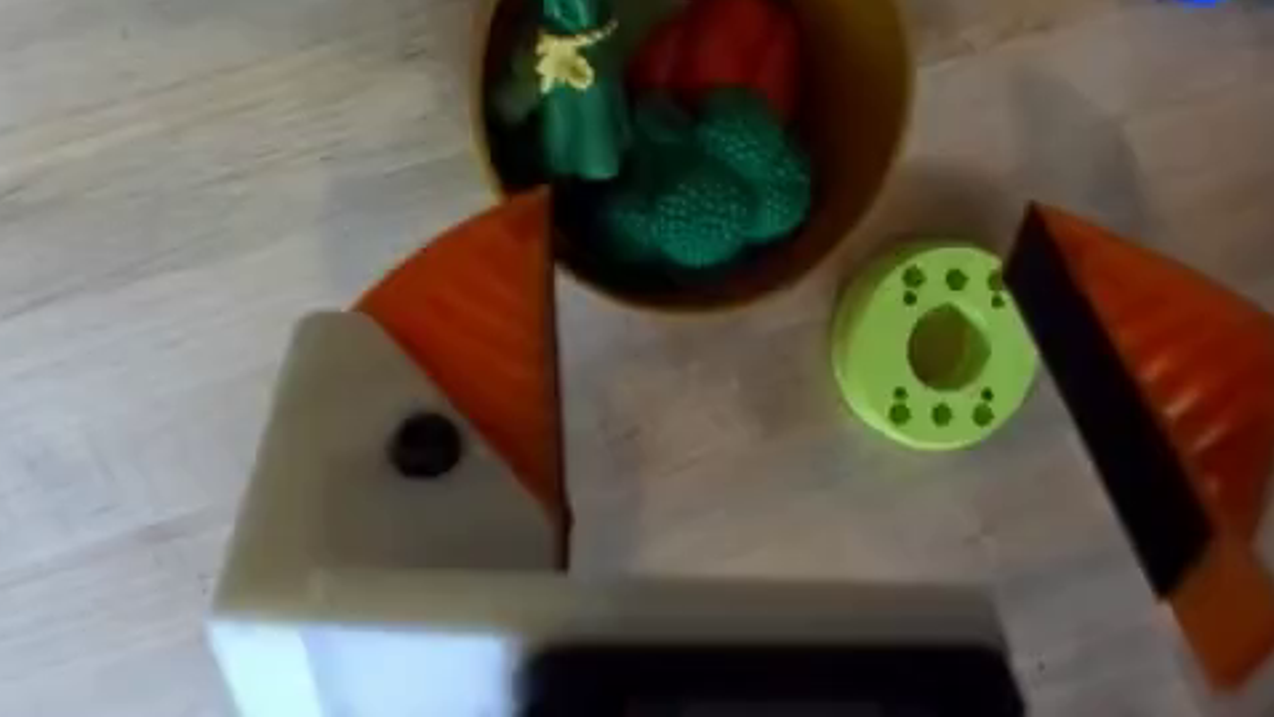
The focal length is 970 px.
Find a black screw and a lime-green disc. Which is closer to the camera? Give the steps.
Black screw: pixel (427, 446), depth ≈ 11.9 cm
Lime-green disc: pixel (936, 358), depth ≈ 41.6 cm
Comparison: 11.9 < 41.6
Answer: black screw
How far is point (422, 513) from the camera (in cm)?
11.0
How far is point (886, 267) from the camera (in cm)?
40.6
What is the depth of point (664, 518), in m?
0.40
